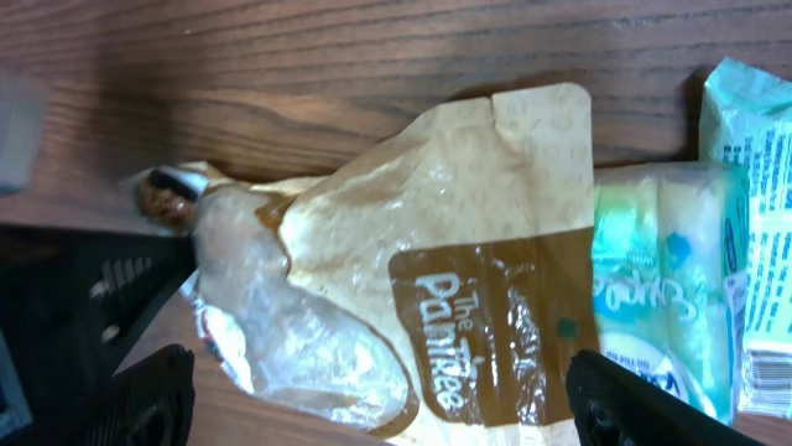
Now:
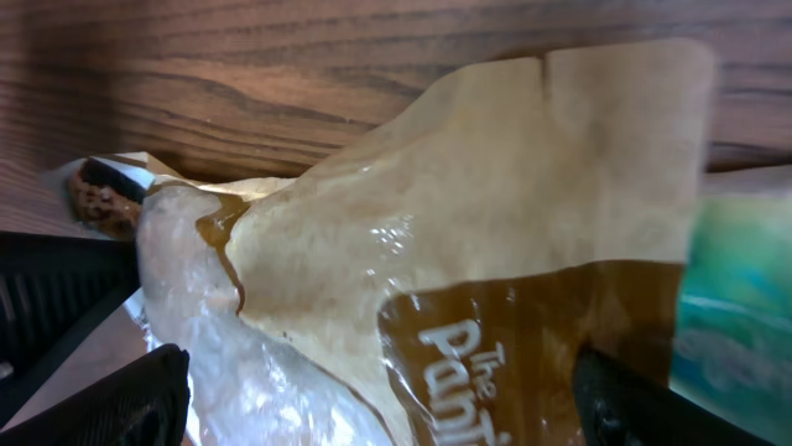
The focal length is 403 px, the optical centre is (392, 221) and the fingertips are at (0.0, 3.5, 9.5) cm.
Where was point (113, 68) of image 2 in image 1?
[174, 97]
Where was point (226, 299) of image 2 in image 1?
[277, 266]
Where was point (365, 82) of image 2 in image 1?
[375, 107]
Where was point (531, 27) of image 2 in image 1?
[490, 70]
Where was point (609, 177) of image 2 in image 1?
[537, 173]
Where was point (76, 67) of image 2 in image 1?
[141, 95]
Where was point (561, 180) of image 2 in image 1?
[506, 176]
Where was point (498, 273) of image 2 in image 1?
[468, 239]
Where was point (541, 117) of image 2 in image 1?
[490, 135]
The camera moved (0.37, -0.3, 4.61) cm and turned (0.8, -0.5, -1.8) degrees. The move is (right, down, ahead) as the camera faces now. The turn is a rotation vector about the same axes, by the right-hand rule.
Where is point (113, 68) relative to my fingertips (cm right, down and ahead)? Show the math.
Match in image 1: (174, 97)
Lens distortion: small
With the camera's turn undone = (174, 97) rotated by (-0.8, 0.5, 1.8) degrees = (183, 97)
Parallax in x = 183 - 113 = 70 px
Pixels from centre = 183 - 392 = -209 px
Depth = (focal length · move right - pixels from centre · move ahead) / parallax = (403 · 0.37 - (-209) · 4.61) / 70 = (149.11 - (-963.49)) / 70 = 1112.6 / 70 = 15.9 cm
Right of the camera ≈ -11.2 cm
Down from the camera ≈ -6.1 cm
From the fingertips = (right, down, depth) - fingertips = (-11.2, -6.1, 15.9) - (0.0, 3.5, 9.5) = (-11.2, -9.6, 6.4) cm
Would the fingertips close on that exact spot? no
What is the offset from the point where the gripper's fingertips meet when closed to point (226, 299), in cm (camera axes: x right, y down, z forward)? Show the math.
Match in image 1: (277, 266)
Lens distortion: small
With the camera's turn undone = (277, 266) rotated by (-0.8, 0.5, 1.8) degrees = (279, 268)
Parallax in x = 279 - 226 = 53 px
Pixels from centre = 279 - 392 = -113 px
Depth = (focal length · move right - pixels from centre · move ahead) / parallax = (403 · 0.37 - (-113) · 4.61) / 53 = (149.11 - (-520.93)) / 53 = 670.04 / 53 = 12.6 cm
Right of the camera = (x - centre x) · depth / focal length = (226 - 392) · 12.6 / 403 = -5.2 cm
Down from the camera = (y - centre y) · depth / focal length = (299 - 221) · 12.6 / 403 = 2.4 cm
From the fingertips = (right, down, depth) - fingertips = (-5.2, 2.4, 12.6) - (0.0, 3.5, 9.5) = (-5.2, -1.1, 3.1) cm
Would the fingertips close on that exact spot? no
